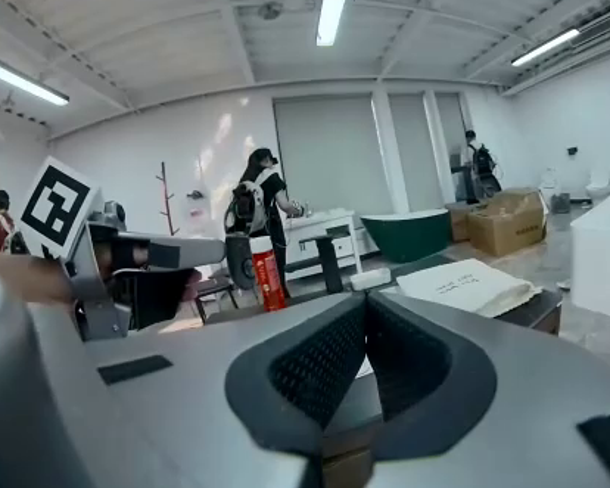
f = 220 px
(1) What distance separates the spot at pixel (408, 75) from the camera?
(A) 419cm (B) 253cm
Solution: (B) 253cm
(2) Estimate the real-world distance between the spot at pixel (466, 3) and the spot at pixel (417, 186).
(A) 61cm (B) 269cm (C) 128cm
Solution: (B) 269cm
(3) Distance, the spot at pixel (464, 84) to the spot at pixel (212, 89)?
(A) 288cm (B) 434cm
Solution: (B) 434cm
